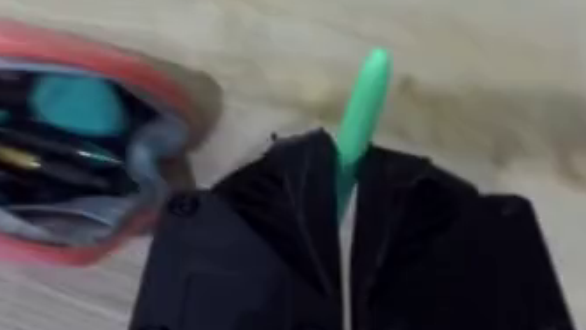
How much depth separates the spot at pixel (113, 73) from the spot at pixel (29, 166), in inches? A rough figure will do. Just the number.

2

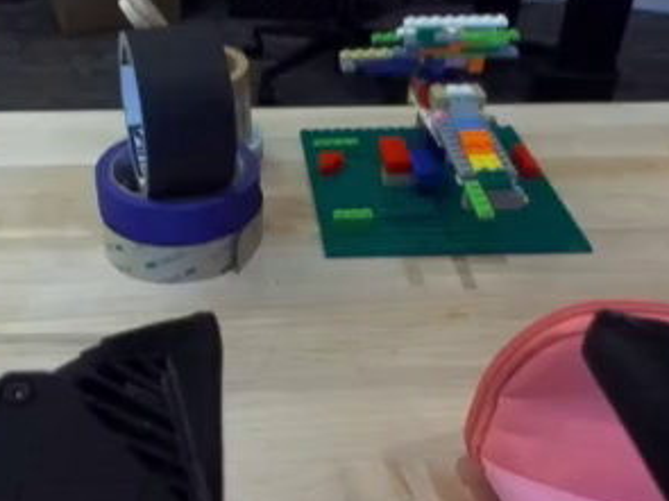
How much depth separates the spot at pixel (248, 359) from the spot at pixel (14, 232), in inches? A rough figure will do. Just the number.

3

